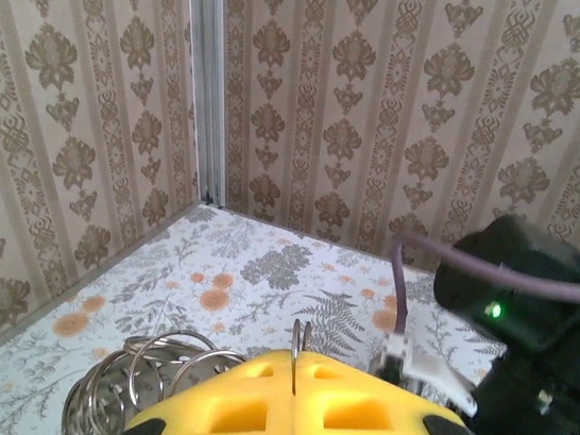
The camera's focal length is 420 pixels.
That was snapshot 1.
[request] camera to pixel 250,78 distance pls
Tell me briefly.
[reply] It's 722 millimeters away.
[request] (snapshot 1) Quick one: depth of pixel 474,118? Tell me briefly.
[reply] 599 millimeters.
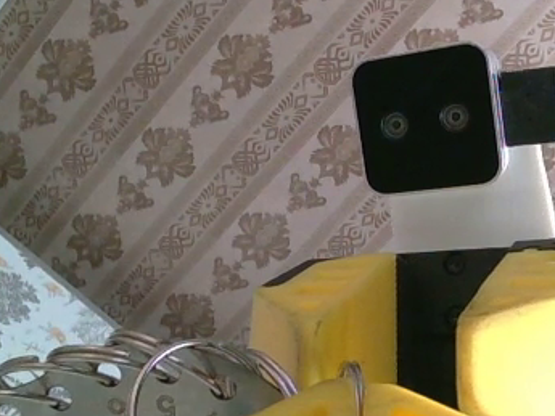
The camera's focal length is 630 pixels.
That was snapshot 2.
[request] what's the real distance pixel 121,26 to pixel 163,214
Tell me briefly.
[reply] Best guess: 209 millimeters.
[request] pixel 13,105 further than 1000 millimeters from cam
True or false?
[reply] false
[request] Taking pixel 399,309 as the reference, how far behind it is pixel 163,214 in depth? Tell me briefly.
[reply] 553 millimeters farther.
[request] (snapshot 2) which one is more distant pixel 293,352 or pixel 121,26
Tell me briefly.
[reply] Pixel 121,26 is the farther one.
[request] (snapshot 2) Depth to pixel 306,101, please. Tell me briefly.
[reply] Depth: 665 millimeters.
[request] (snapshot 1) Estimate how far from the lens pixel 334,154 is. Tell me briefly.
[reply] Close to 719 millimeters.
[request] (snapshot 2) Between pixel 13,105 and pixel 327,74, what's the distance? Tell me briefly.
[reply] approx 351 millimeters
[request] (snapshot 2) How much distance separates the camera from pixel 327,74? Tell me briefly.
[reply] 653 millimeters, roughly.
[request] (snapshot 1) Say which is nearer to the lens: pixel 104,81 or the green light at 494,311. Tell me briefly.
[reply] The green light at 494,311 is the nearer one.
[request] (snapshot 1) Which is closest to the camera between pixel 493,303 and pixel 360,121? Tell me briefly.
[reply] That's pixel 493,303.
